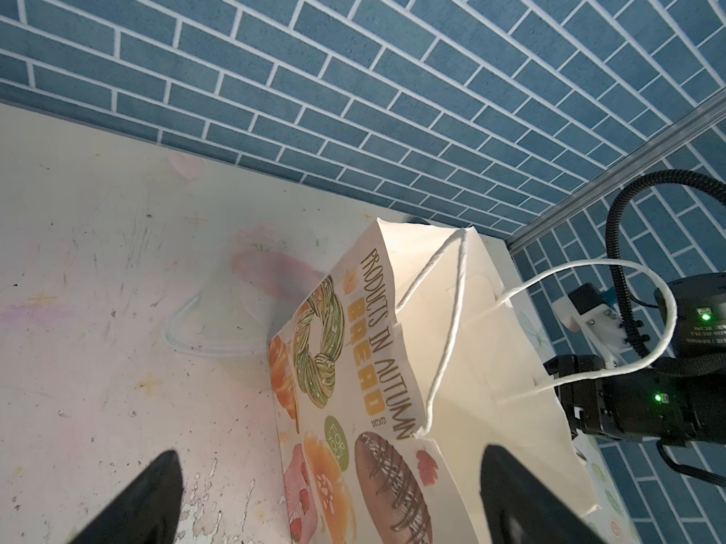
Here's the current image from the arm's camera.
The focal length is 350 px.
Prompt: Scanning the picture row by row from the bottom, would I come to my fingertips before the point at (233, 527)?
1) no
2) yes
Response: 1

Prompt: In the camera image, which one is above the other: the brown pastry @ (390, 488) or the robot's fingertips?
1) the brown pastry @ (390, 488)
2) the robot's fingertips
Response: 2

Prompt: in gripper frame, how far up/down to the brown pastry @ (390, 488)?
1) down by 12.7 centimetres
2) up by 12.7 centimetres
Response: 1

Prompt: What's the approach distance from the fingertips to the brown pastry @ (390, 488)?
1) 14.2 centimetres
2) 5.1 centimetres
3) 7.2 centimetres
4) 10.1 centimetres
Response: 3

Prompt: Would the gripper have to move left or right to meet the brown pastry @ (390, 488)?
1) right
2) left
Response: 1

